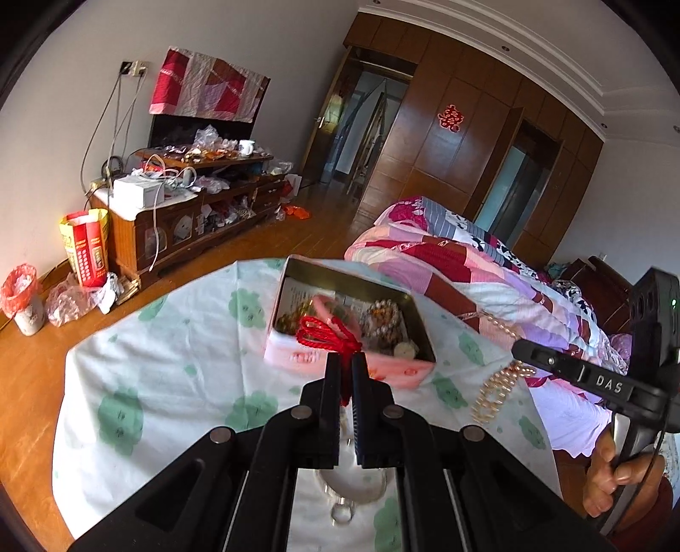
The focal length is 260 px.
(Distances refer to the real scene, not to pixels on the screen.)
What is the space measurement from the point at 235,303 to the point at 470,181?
312.1 cm

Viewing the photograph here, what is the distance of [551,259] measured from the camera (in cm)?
258.4

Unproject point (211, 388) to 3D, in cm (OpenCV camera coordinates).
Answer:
(-12.0, 8.7, 20.7)

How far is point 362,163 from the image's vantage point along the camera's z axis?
12.908ft

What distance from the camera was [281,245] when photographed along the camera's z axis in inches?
69.89

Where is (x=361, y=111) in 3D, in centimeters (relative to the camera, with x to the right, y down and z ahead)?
(31.6, -303.2, 360.5)

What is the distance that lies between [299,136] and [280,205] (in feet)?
3.327

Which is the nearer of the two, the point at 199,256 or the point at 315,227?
the point at 199,256

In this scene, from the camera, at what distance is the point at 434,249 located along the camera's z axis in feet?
3.008

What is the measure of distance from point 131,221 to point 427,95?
307.0cm

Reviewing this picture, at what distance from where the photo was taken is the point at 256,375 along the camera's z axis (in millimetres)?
243

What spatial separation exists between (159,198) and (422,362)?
3.526 ft

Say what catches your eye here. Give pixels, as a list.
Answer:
- red cord (325, 336)

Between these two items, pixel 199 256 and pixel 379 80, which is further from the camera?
pixel 379 80

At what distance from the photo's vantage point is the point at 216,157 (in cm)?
108.9

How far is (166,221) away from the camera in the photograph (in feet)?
3.104

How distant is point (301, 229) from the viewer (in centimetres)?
211.2

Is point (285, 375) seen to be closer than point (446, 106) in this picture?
Yes
